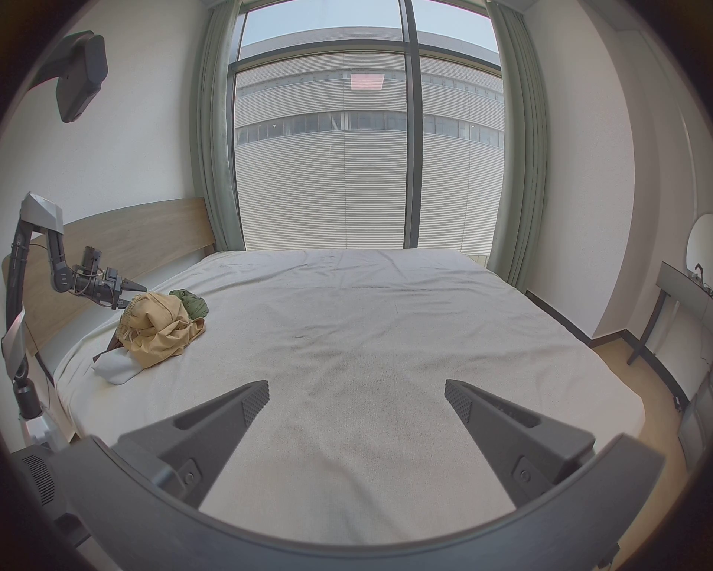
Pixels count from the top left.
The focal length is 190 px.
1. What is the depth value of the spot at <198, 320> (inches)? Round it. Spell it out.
Twenty inches.
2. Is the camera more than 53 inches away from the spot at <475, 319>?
No.
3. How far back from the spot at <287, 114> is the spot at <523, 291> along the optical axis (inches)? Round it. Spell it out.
Eight inches.
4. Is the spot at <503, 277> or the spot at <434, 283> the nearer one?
The spot at <434, 283>.
